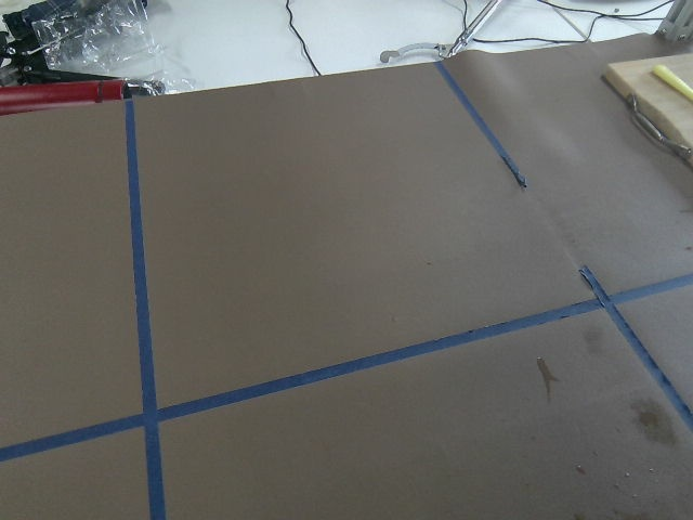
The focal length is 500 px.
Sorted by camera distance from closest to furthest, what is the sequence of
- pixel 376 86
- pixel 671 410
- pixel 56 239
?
pixel 671 410 → pixel 56 239 → pixel 376 86

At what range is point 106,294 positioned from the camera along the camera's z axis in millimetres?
441

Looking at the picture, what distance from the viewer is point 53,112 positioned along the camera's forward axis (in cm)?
58.0

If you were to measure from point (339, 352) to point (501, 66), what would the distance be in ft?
1.586

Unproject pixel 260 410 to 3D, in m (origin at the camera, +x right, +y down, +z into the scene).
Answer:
(-0.066, 0.113, 0.387)

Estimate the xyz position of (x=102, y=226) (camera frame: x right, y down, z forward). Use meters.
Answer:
(-0.236, -0.035, 0.485)

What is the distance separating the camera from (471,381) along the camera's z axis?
1.342 feet

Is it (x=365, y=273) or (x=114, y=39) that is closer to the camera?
(x=365, y=273)

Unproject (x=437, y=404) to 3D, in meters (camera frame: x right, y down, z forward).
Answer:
(0.072, 0.111, 0.396)

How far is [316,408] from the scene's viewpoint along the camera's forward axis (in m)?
0.389

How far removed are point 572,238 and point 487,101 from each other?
0.228 metres

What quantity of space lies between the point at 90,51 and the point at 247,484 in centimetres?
69.5

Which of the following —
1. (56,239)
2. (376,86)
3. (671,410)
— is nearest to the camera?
(671,410)

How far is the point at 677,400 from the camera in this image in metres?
0.407

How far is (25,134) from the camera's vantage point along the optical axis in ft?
1.824

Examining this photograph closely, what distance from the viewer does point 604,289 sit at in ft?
1.543

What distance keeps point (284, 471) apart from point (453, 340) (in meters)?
0.174

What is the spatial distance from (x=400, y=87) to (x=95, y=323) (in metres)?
0.450

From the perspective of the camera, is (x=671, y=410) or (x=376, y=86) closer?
(x=671, y=410)

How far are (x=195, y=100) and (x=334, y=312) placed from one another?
0.338 meters

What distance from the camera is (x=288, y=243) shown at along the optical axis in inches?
19.07

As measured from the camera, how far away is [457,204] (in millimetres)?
527

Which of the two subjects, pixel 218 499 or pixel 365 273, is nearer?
pixel 218 499
